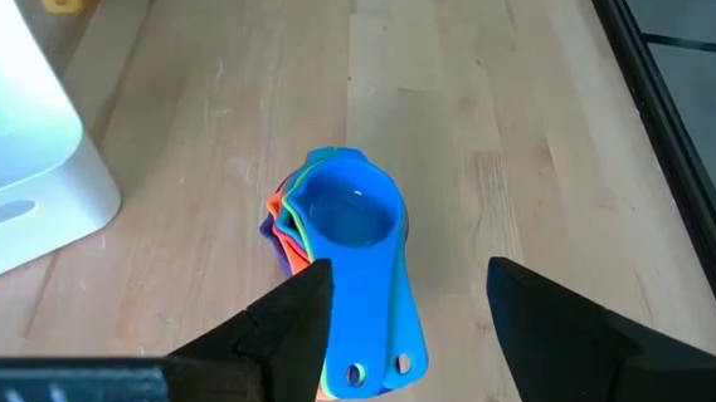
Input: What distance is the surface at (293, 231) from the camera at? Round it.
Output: Seen from the camera, the surface at (293, 231) lies at a depth of 23 cm.
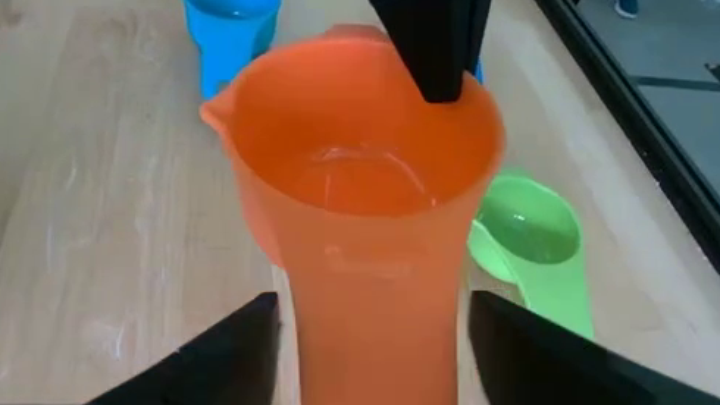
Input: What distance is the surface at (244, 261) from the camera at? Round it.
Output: Seen from the camera, the surface at (244, 261) lies at a depth of 26 cm.
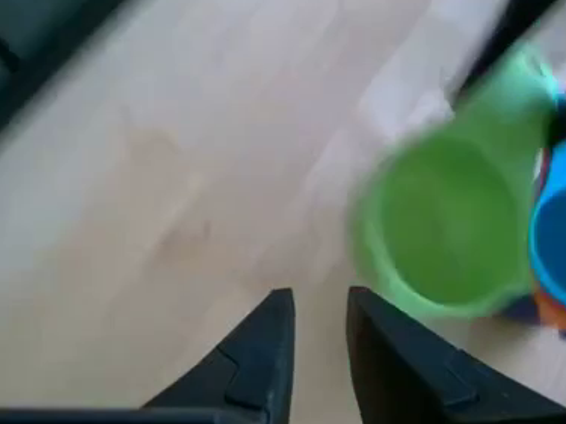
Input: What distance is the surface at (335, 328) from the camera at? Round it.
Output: Seen from the camera, the surface at (335, 328) lies at a depth of 29 cm.
